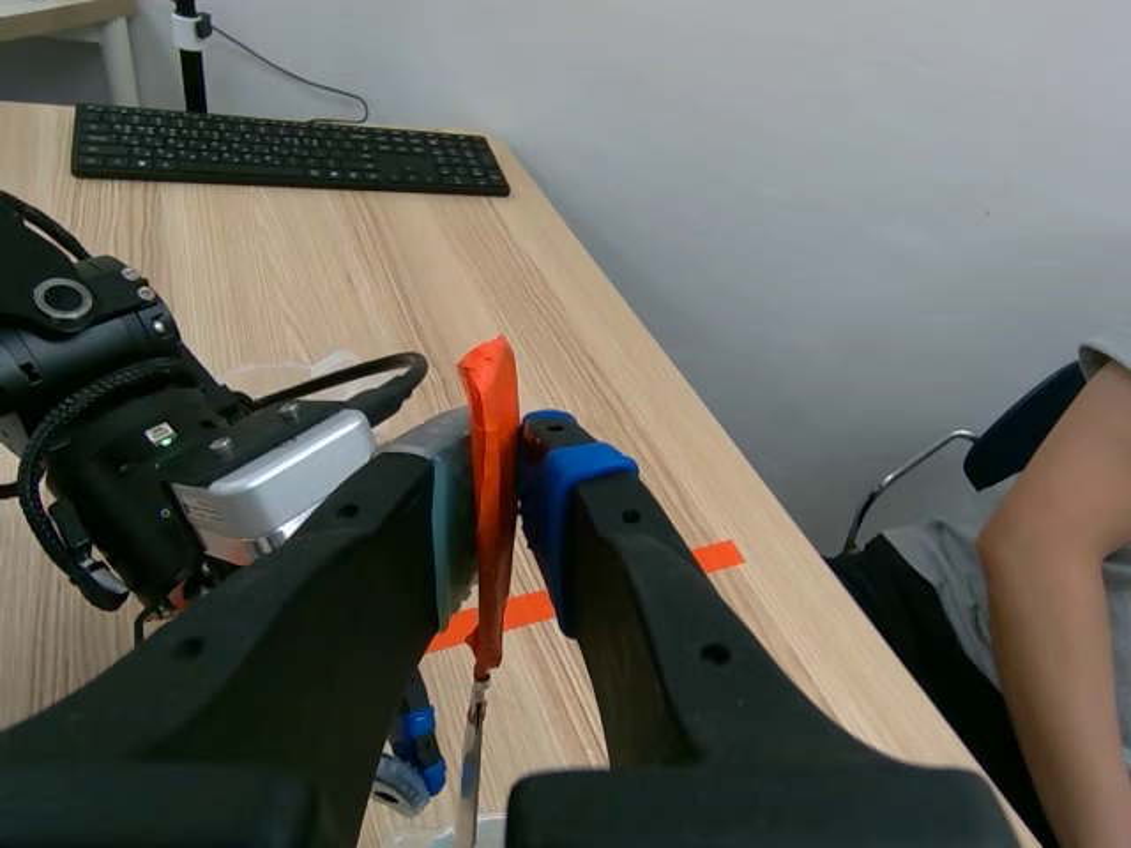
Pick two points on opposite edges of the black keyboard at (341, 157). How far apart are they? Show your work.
True size ≈ 41.2 cm
Endpoints: (73, 139), (499, 169)
Size in pixels = √((499 − 73)² + (169 − 139)²) = 427 px
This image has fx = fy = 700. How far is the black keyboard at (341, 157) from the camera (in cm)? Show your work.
Depth = focal length × true size ÷ size in pixels = 700 × 41.2 ÷ 427 = 67.5 cm
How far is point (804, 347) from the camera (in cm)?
93.7
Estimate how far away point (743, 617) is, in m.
0.46
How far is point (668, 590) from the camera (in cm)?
7.5
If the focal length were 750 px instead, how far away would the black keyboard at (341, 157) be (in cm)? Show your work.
Depth = focal length × true size ÷ size in pixels = 750 × 41.2 ÷ 427 = 72.4 cm
